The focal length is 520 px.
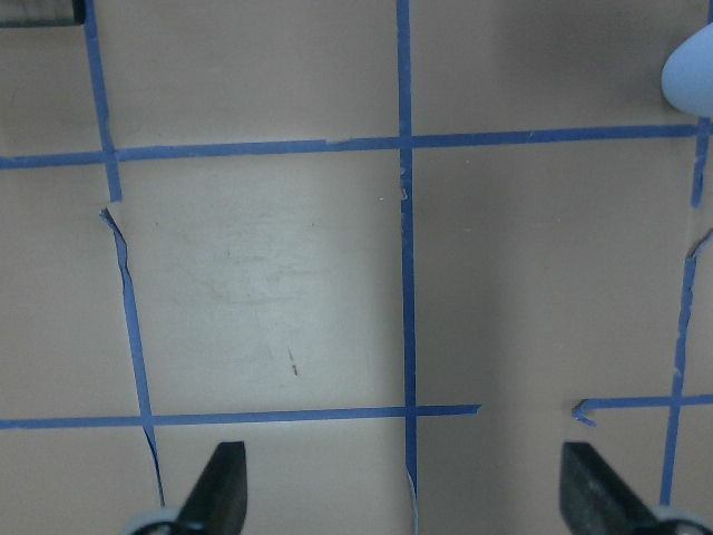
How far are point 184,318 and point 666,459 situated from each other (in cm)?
46.3

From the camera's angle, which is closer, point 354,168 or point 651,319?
point 354,168

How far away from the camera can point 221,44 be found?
1.320 feet

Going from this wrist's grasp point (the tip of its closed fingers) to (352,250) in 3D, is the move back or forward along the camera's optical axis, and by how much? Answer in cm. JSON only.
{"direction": "forward", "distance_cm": 27.9}

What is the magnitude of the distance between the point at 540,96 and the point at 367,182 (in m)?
0.15

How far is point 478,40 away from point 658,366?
323 millimetres

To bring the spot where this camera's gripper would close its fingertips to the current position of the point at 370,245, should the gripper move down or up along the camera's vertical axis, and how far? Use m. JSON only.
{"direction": "up", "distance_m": 0.076}

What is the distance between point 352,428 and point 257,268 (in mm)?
172

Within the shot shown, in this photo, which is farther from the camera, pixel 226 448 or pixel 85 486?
pixel 85 486

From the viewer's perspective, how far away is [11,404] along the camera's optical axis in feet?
1.55

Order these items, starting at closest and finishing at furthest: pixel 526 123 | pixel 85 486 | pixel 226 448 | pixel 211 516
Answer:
pixel 211 516
pixel 226 448
pixel 526 123
pixel 85 486

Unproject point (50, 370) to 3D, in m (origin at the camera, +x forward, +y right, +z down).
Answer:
(0.464, -0.281, 0.094)

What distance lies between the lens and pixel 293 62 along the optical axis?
40.5cm

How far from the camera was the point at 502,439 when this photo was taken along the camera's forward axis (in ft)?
1.57

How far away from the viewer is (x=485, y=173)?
42.4 centimetres

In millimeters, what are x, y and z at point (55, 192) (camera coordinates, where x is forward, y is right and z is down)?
(428, -255, -62)

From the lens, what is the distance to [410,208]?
1.414ft

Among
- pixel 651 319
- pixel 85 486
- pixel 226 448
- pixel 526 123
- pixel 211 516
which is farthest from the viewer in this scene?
pixel 85 486

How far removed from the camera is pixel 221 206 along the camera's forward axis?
0.43 m

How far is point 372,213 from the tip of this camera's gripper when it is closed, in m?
0.29

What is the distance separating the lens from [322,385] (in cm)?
46.6

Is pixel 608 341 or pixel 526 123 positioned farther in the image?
pixel 608 341

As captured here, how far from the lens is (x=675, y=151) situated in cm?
41.9

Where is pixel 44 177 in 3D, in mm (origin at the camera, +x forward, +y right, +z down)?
(426, -263, -74)

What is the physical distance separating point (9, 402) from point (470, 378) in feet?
1.39

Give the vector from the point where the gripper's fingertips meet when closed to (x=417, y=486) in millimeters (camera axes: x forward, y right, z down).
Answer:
(329, 41, 150)

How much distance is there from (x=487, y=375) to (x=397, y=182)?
0.626ft
